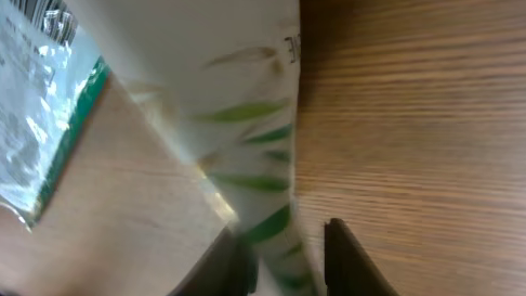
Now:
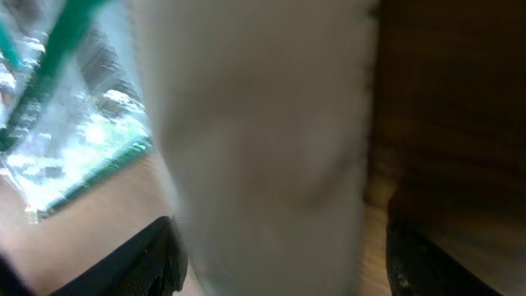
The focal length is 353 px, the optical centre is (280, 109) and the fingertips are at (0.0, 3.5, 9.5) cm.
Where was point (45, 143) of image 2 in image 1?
[2, 128]
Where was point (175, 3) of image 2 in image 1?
out of view
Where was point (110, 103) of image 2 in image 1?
[57, 20]
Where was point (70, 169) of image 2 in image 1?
[40, 138]
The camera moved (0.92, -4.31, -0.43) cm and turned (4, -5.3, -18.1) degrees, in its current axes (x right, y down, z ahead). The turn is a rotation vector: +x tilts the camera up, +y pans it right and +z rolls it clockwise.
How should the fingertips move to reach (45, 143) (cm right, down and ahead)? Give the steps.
Match in image 1: (2, 128)
Lens distortion: small
Corrected for the turn = (2, 128) rotated by (-4, 5.3, 18.1) degrees = (55, 74)
Shift in y = 74 - 143 = -69 px
Pixels from centre = 74 - 109 = -35 px
Depth = (focal length * move down - pixels from centre * move ahead) / shift = (353 * (-4.31) - (-35) * (-0.43)) / (-69) = (-1521.43 - 15.05) / (-69) = -1536.48 / (-69) = 22.3 cm
Right of the camera ≈ -15.0 cm
Down from the camera ≈ 2.2 cm
From the fingertips = (right, down, depth) - fingertips = (-15.0, 2.2, 22.3) - (0.0, 3.5, 9.5) = (-15.0, -1.3, 12.8) cm
If I closed now, would that point be between the fingertips? no
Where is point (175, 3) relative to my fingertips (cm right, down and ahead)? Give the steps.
Match in image 1: out of view, so can't triangulate
Estimated depth ≈ 11.0 cm
Right of the camera = (x - centre x) * depth / focal length = (175 - 280) * 11.0 / 353 = -3.3 cm
Down from the camera = (y - centre y) * depth / focal length = (3 - 109) * 11.0 / 353 = -3.3 cm
From the fingertips = (right, down, depth) - fingertips = (-3.3, -3.3, 11.0) - (0.0, 3.5, 9.5) = (-3.3, -6.8, 1.5) cm
If I closed now, would that point be between the fingertips? no
